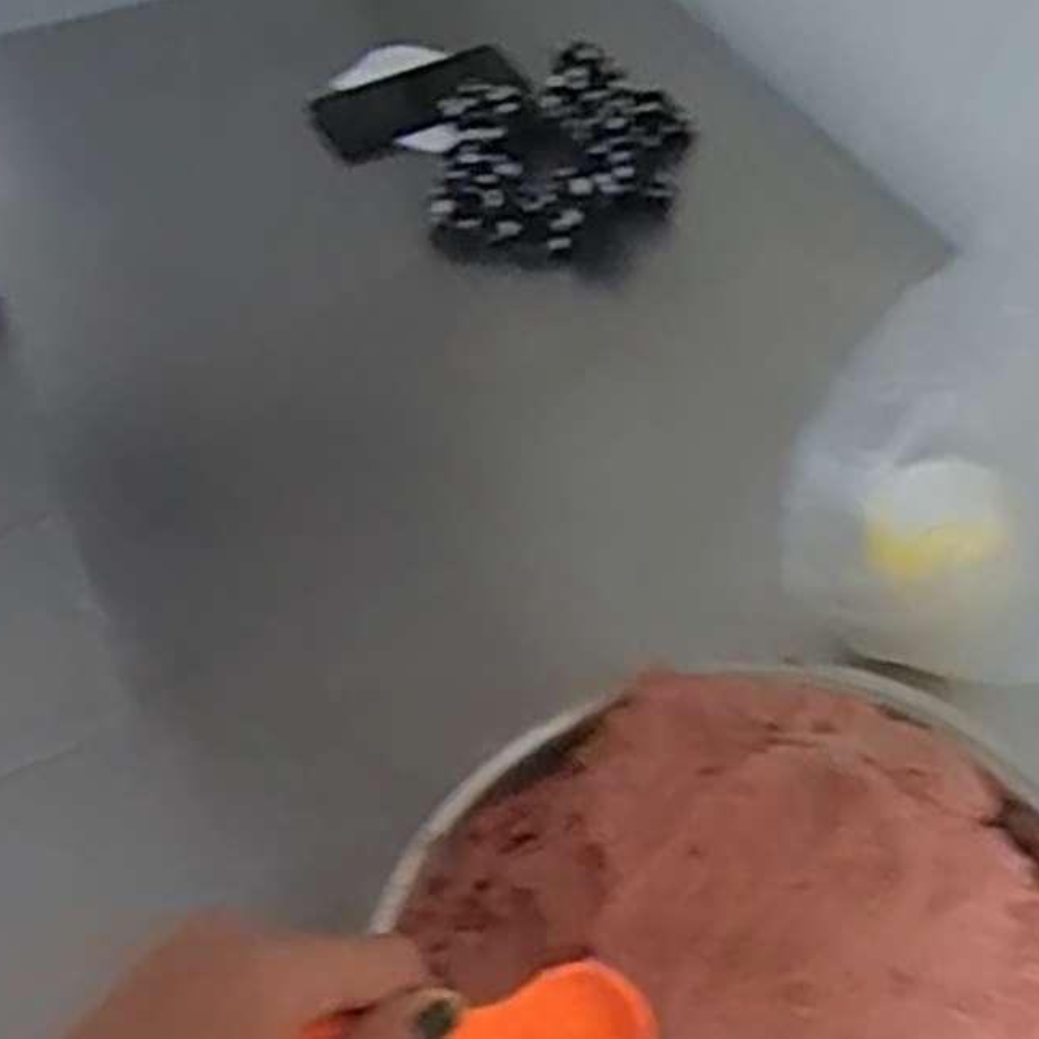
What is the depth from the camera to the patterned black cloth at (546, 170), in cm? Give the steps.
Edge pixels: (439, 153), (689, 152)
Actual size parallel to the image plane ≈ 18.2 cm
Size in pixels = √((689 - 439)² + (153 - 152)²) = 250 px
Focal length ≈ 1280 px
Distance from the camera = focal length · actual size / size in pixels = 1280 · 18.2 / 250 = 93.2 cm
